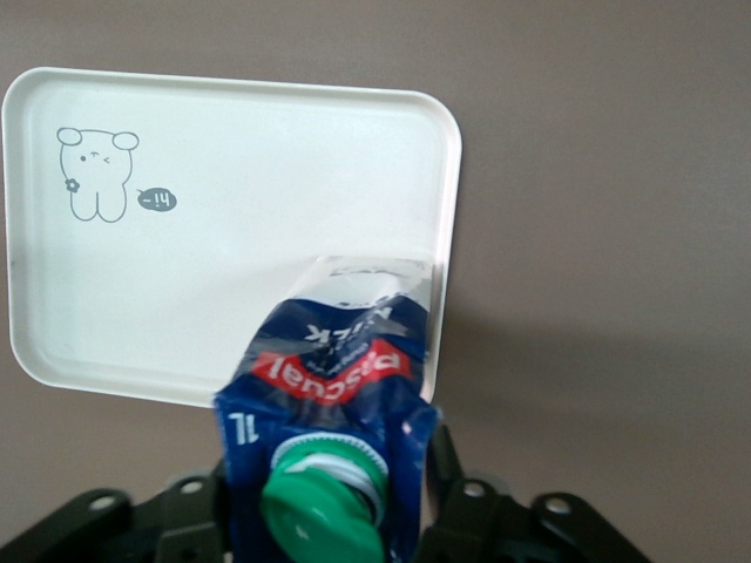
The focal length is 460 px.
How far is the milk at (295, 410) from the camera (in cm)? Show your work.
Physical size ≈ 5.8 cm
Edge pixels: (216, 410), (435, 410)
Size in the image = 435 − 216 = 219 px
Depth = focal length × physical size ÷ size in the image = 460 × 5.8 ÷ 219 = 12.2 cm
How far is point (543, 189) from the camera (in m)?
0.28
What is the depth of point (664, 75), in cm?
27.0
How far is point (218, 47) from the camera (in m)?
0.29
